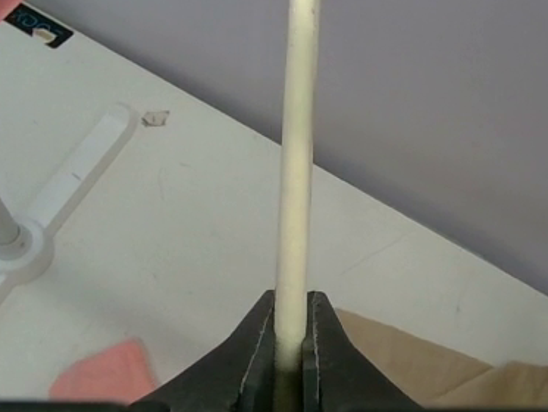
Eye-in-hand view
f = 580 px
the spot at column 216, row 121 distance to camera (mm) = 657
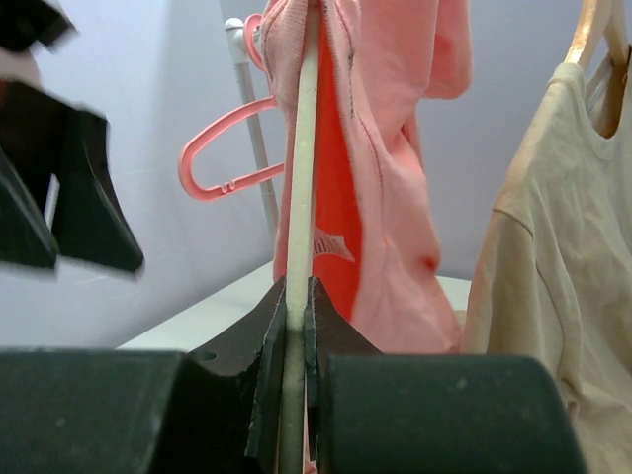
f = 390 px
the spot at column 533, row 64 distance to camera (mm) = 591
